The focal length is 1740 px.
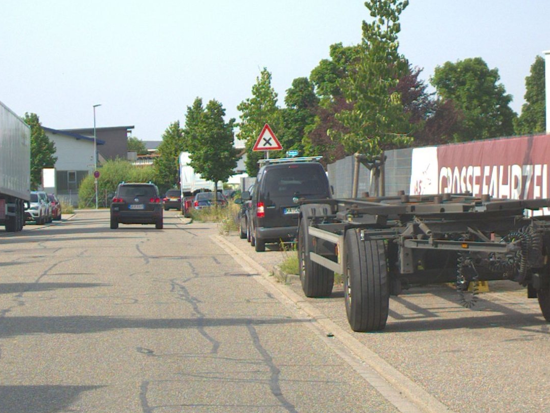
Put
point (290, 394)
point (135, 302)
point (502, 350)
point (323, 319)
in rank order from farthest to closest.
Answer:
point (135, 302) → point (323, 319) → point (502, 350) → point (290, 394)

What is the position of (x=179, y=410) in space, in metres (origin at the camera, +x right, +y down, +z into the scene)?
(-0.67, 1.42, 12.15)

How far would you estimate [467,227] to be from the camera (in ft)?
57.6

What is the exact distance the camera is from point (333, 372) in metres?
14.7

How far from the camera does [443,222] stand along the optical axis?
17.5 metres

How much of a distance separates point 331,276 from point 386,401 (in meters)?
9.96

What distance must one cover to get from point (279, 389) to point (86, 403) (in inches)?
65.8

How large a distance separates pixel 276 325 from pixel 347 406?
6.82m

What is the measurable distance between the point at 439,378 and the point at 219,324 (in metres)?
5.80

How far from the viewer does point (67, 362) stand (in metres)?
15.3

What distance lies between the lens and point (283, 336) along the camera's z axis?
709 inches

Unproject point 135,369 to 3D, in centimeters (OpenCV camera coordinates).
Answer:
(-119, 138, 1476)

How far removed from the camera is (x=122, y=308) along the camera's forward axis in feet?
71.3

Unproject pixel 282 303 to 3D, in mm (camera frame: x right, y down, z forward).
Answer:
(97, 1248, 22567)

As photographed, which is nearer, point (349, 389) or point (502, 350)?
point (349, 389)

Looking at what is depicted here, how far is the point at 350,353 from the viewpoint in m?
16.2

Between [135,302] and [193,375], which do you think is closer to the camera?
[193,375]

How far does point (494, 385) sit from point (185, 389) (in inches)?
93.1

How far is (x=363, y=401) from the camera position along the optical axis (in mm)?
12808

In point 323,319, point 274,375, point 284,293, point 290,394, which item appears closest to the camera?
point 290,394

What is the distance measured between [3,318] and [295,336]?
13.1 ft

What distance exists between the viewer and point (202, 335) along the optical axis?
17961 millimetres

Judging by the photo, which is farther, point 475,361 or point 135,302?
point 135,302
